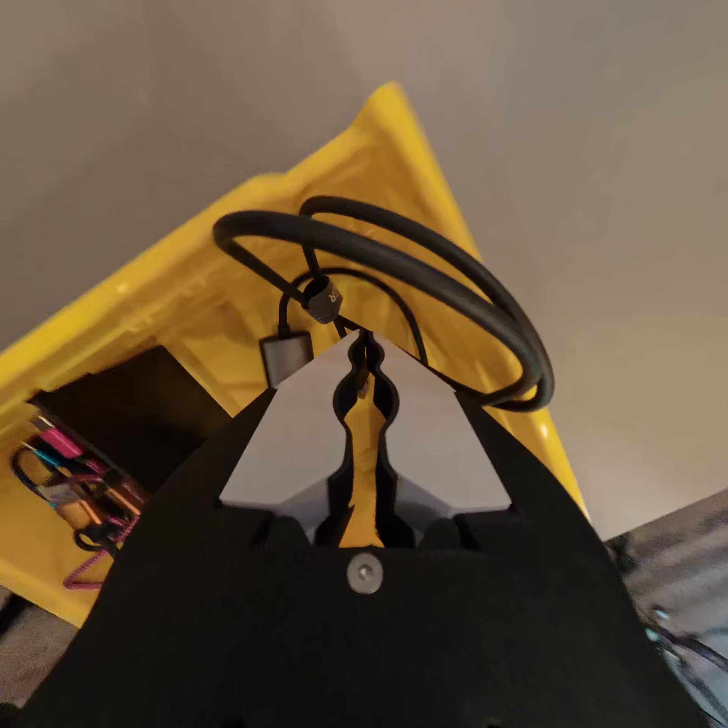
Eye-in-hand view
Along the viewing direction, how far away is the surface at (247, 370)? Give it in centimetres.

18.7 cm

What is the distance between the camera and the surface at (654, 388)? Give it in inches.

8.7 in

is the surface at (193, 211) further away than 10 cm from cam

Yes

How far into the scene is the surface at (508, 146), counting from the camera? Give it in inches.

6.2 in

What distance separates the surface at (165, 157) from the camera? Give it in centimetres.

14.8 cm

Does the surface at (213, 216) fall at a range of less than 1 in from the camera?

No

